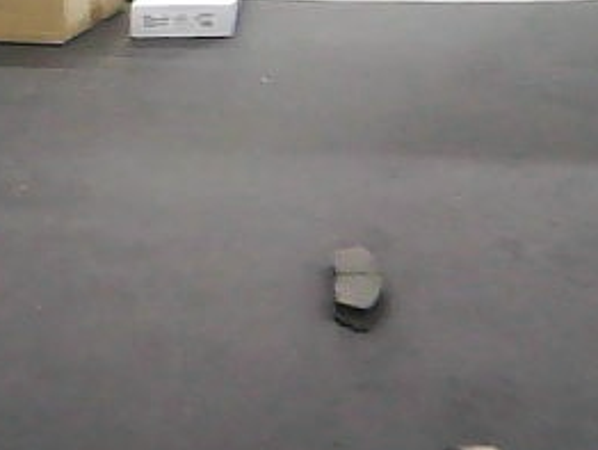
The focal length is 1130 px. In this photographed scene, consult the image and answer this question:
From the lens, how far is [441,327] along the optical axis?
2.482 feet

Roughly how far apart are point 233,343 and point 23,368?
136mm

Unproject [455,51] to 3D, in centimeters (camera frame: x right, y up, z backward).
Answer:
(19.2, 21.7, -146.0)

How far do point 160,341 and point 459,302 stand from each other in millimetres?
208

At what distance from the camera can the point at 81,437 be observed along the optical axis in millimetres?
630

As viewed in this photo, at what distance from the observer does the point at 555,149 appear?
1099 mm

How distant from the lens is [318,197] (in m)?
0.98

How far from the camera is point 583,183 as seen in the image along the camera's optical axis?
3.327 ft

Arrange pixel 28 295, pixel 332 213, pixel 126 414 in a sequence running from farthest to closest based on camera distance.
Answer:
1. pixel 332 213
2. pixel 28 295
3. pixel 126 414

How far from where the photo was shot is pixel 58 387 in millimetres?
677

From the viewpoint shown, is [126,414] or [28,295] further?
[28,295]

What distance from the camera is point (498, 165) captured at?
41.67 inches

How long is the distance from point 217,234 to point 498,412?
0.32 meters

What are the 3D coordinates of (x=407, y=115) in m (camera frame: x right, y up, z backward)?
(0.110, 0.114, -1.201)

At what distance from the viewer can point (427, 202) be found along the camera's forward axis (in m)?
0.97

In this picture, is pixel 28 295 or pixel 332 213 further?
pixel 332 213

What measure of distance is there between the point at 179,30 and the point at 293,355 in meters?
0.91

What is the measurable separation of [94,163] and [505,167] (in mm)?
376

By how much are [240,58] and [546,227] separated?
0.62 meters

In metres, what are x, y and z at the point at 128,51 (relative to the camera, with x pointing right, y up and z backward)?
(-0.223, 0.229, -1.472)

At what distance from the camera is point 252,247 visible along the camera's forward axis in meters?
0.88

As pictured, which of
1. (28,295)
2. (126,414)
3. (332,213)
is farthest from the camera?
(332,213)
